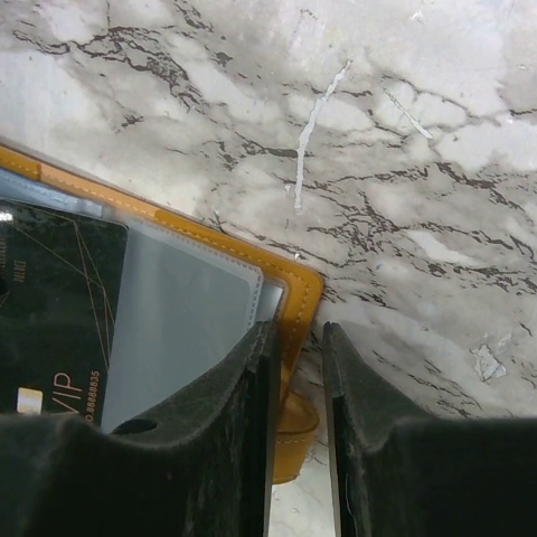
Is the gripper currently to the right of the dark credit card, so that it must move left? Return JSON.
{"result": true}
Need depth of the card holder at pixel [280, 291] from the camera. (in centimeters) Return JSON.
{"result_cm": 15.0}
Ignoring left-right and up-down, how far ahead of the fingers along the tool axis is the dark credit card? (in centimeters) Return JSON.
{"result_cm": 0.5}
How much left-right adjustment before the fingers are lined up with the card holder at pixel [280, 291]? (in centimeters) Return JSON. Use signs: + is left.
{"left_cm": 0.6}
